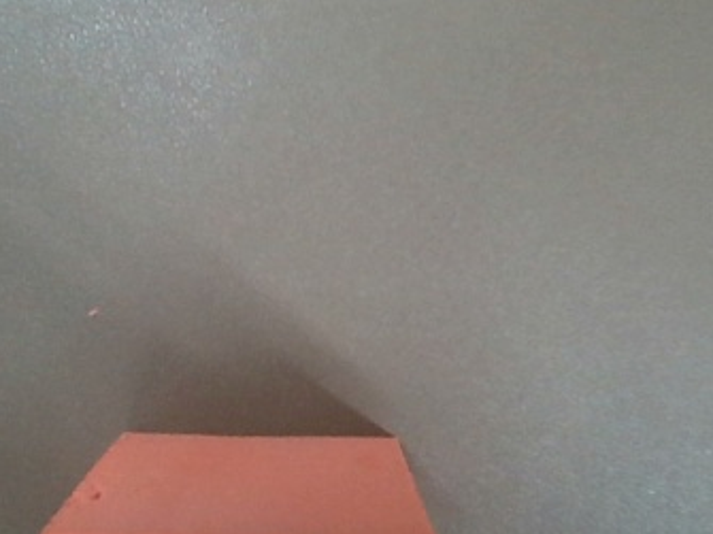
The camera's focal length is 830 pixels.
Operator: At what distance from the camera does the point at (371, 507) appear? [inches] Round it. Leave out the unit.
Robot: 6
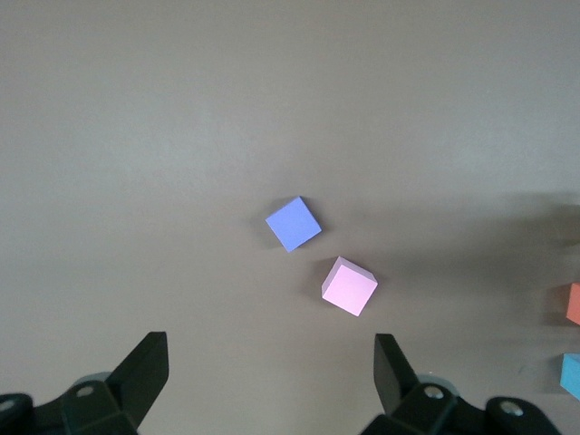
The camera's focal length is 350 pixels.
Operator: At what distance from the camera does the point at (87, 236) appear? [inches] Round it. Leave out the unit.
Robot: 23
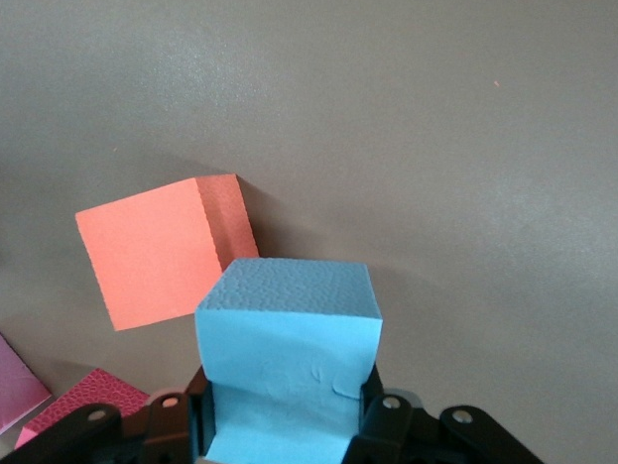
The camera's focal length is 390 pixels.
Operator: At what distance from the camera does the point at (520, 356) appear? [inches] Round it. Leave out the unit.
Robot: 9
